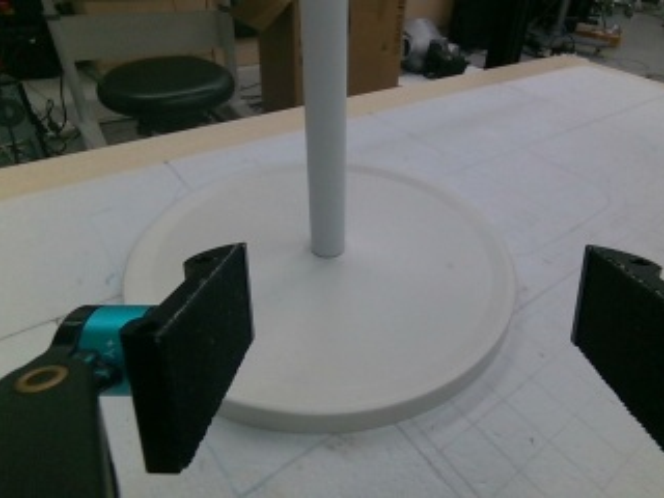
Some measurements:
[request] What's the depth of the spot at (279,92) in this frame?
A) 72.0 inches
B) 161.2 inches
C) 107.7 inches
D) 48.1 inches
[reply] A
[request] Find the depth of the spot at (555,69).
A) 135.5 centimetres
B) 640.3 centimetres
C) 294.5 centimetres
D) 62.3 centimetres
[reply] D
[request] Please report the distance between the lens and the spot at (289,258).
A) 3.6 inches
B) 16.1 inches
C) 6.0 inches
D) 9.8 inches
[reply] D
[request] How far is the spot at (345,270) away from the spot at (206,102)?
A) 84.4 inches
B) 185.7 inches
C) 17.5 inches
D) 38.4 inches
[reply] D
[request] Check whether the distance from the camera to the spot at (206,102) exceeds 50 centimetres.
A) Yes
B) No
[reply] A
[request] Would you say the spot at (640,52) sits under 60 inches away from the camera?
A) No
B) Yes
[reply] A
